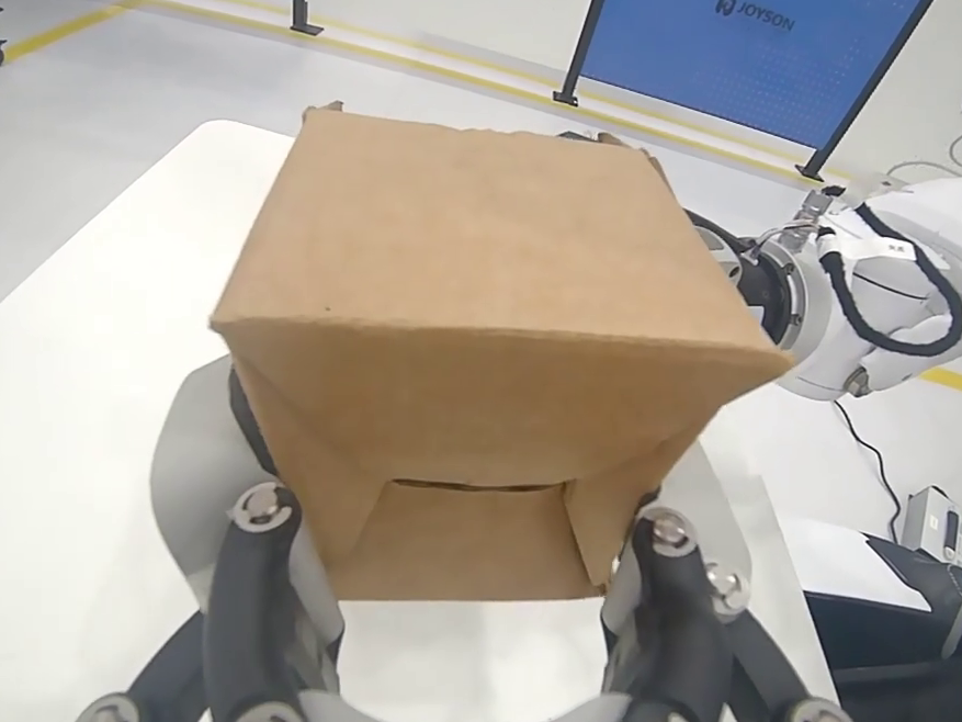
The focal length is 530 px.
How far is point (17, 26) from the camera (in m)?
2.035
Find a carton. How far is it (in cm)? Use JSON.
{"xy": [476, 302], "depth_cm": 7.0}
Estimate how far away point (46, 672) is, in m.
0.225
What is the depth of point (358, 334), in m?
0.066
